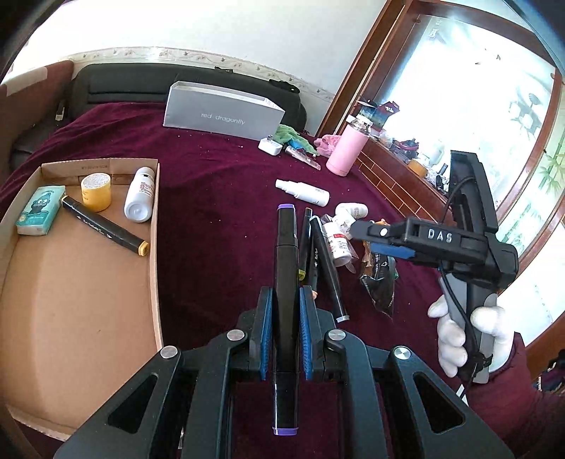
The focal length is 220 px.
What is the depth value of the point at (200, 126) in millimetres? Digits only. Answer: 422
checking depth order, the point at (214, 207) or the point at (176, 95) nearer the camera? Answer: point at (214, 207)
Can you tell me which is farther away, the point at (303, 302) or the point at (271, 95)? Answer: point at (271, 95)
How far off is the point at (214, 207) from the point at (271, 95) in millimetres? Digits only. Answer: 1434
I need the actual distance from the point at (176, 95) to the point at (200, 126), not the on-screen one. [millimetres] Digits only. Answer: 98
